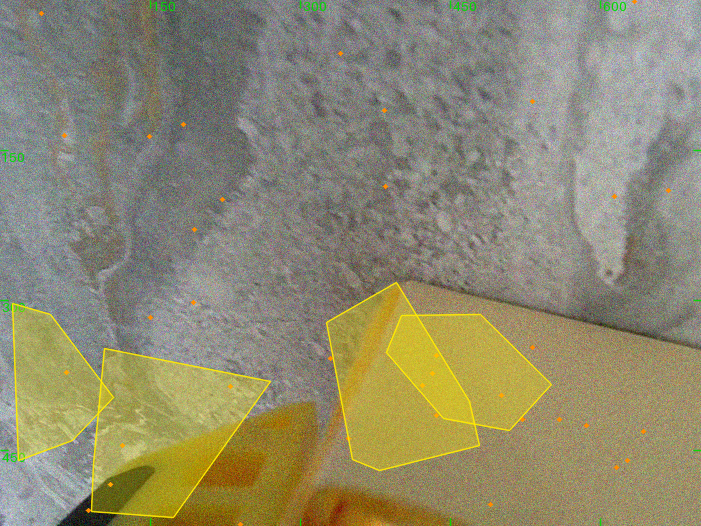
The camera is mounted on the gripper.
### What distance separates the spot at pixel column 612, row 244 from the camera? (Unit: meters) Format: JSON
{"answer_m": 0.055}

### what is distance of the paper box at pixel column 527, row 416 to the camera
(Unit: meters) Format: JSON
{"answer_m": 0.050}

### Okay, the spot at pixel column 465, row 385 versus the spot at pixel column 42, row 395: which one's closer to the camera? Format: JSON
{"answer": "spot at pixel column 465, row 385"}

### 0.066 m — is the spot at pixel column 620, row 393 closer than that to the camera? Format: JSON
{"answer": true}

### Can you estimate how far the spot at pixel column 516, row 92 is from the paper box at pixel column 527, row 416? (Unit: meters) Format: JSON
{"answer_m": 0.038}

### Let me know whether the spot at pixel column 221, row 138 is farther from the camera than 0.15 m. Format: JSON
{"answer": false}

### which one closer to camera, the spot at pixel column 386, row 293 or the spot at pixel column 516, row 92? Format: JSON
{"answer": "spot at pixel column 516, row 92"}

